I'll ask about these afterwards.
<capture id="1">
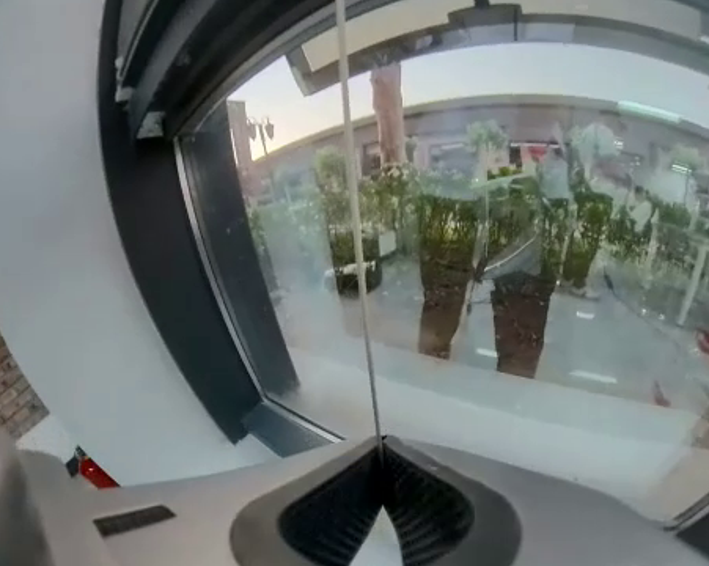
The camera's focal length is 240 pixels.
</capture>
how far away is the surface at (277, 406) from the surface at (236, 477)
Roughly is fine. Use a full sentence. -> The estimated distance from the surface at (277, 406) to the surface at (236, 477) is 49 cm.
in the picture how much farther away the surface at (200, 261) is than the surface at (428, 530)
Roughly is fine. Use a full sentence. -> The depth offset of the surface at (200, 261) relative to the surface at (428, 530) is 35 cm.
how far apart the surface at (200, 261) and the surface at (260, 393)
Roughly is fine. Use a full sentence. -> From the surface at (200, 261) to the surface at (260, 393) it is 31 cm.
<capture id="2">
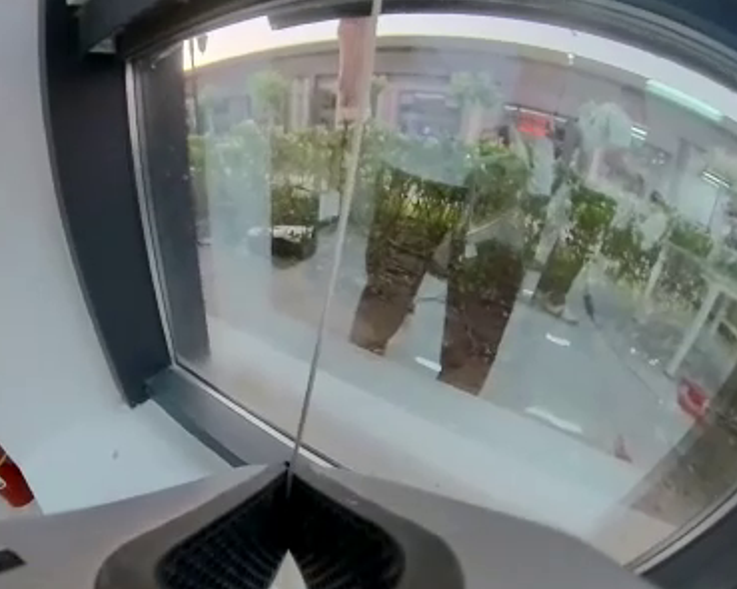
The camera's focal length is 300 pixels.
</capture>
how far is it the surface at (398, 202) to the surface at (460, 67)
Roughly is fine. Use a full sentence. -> distance from the surface at (398, 202) to the surface at (460, 67) is roughly 13 cm
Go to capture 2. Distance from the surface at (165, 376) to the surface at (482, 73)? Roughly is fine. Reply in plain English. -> Straight-line distance, the surface at (482, 73) to the surface at (165, 376): 65 cm.
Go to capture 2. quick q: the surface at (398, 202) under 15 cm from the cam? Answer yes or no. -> no
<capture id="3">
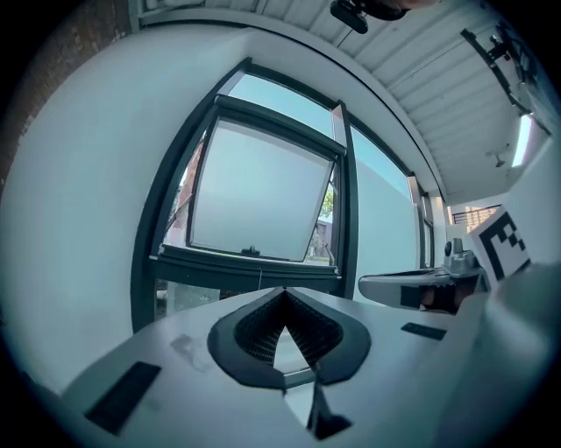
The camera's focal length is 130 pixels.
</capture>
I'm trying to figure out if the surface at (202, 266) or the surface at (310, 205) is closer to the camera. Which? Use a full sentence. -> Between the surface at (202, 266) and the surface at (310, 205), the lens is nearest to the surface at (202, 266).
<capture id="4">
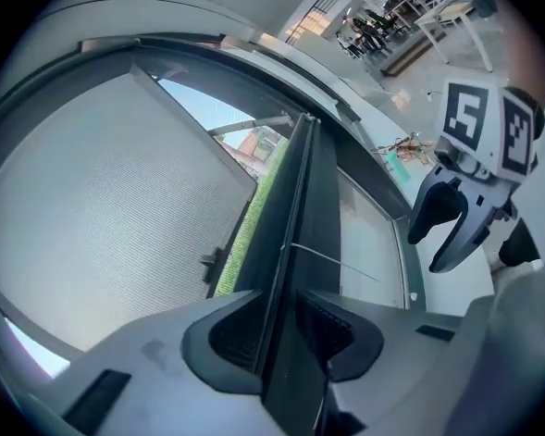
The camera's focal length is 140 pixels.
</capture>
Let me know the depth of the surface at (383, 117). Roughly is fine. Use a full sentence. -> From the viewpoint of this photo, the surface at (383, 117) is 117 cm away.
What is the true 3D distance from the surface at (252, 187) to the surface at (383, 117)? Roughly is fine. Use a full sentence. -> Between the surface at (252, 187) and the surface at (383, 117), the distance is 185 cm.
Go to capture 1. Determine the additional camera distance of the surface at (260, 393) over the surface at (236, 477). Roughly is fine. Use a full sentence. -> The depth of the surface at (260, 393) exceeds that of the surface at (236, 477) by 44 cm.
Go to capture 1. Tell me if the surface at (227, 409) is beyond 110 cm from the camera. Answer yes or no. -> no
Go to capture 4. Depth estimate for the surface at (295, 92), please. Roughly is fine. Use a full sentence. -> The depth of the surface at (295, 92) is 33 cm.
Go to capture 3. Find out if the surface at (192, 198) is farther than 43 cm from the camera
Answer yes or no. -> yes
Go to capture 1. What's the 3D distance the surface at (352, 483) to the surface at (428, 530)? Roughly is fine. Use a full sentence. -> The distance separating the surface at (352, 483) and the surface at (428, 530) is roughly 3 cm.
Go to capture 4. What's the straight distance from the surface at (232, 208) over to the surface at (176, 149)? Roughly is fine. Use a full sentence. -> In the real scene, the surface at (232, 208) and the surface at (176, 149) are separated by 30 cm, point to point.
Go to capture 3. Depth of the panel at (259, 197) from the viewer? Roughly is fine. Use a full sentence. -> Seen from the camera, the panel at (259, 197) lies at a depth of 80 cm.
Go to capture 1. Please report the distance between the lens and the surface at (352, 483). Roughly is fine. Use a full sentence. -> Measured from the camera, the surface at (352, 483) is 7 cm away.
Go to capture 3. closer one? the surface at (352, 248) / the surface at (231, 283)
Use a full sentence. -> Of the surface at (352, 248) and the surface at (231, 283), the one in front from the camera's view is the surface at (231, 283).
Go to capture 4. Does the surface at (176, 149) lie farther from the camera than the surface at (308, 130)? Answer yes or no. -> yes
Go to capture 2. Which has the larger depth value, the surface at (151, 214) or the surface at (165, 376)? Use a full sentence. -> When the surface at (151, 214) and the surface at (165, 376) are compared by camera distance, the farther is the surface at (165, 376).
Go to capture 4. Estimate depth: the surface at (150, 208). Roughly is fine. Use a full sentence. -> Seen from the camera, the surface at (150, 208) lies at a depth of 33 cm.
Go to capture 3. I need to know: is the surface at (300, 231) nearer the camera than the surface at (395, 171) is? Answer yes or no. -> yes
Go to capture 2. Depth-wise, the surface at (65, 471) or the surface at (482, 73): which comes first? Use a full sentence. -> Of the surface at (65, 471) and the surface at (482, 73), the lower depth value goes to the surface at (482, 73).
